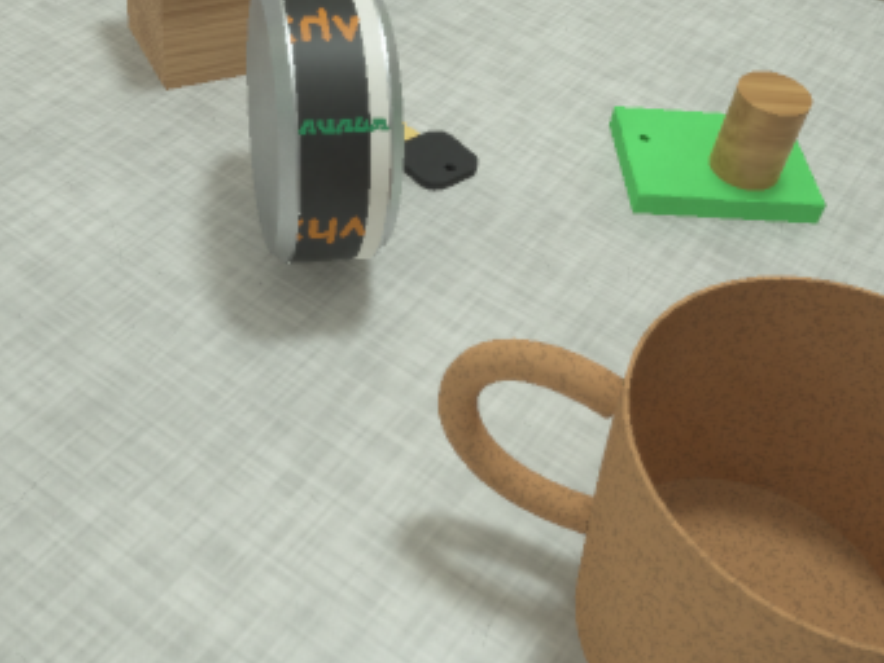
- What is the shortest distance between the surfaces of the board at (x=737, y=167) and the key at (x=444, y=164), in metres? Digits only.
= 0.05
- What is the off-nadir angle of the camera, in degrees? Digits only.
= 44
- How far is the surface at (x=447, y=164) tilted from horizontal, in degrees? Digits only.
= 3
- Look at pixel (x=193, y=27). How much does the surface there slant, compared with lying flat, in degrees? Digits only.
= 90
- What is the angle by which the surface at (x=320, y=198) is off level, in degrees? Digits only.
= 82
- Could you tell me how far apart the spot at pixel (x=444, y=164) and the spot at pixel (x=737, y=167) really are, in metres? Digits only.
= 0.10
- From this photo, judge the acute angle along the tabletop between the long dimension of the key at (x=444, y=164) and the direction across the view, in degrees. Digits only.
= 50
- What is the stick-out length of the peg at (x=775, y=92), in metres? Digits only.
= 0.03
